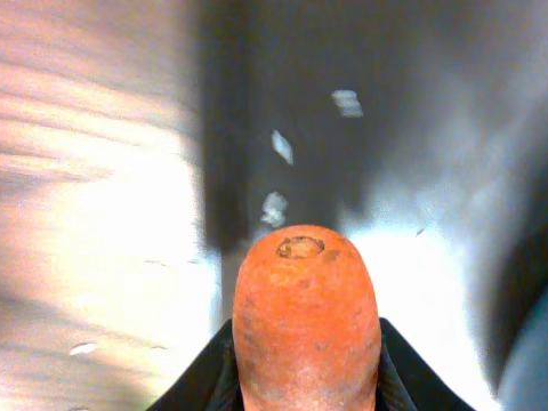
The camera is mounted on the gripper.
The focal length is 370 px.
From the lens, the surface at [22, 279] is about 13.0 centimetres away.
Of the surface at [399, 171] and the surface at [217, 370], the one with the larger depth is the surface at [399, 171].
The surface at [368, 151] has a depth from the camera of 10.1 centimetres.
